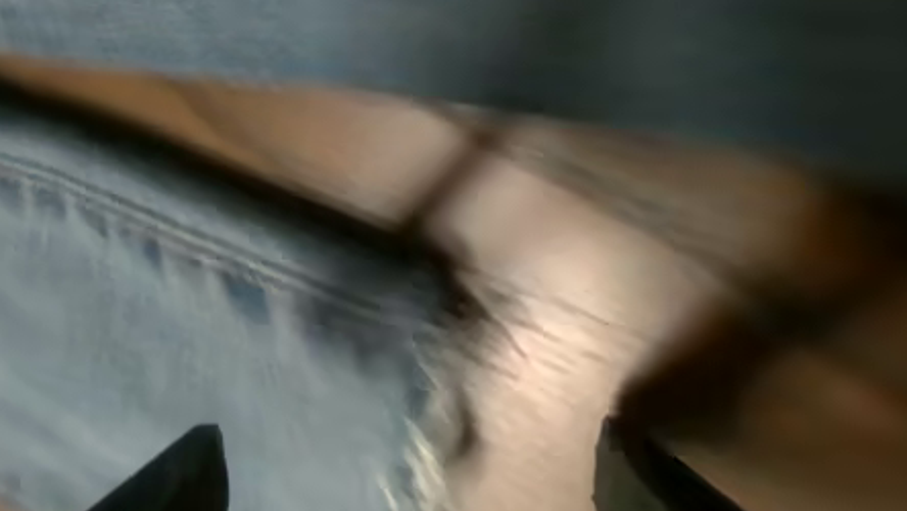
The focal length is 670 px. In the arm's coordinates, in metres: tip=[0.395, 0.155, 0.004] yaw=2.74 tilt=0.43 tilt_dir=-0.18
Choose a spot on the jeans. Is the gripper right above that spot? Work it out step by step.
Jeans: at (56, 303)
Going straight down, the gripper lands at: (445, 403)
Offset right in the image ≈ -0.093 m
Offset up in the image ≈ -0.010 m (measured parallel to the ground, though from here the point appears above the landing spot)
Image right, in the arm's axes = (cos(yaw), sin(yaw)) = (cos(2.74), sin(2.74)) = (-0.920, 0.391)
Image up, in the arm's axes = (-sin(yaw), cos(yaw)) = (-0.391, -0.920)
Move = offset right × image right + offset up × image up = -0.093 × (-0.920, 0.391) + (-0.010) × (-0.391, -0.920) = (0.089, -0.027) m
Goal = tip + move = (0.395, 0.155) + (0.089, -0.027) = (0.484, 0.128) m
Distance to move = √(0.089² + (-0.027)²) = 0.093 m
Lined up (within 0.02 m)? 0.093 ≥ 0.02, so no
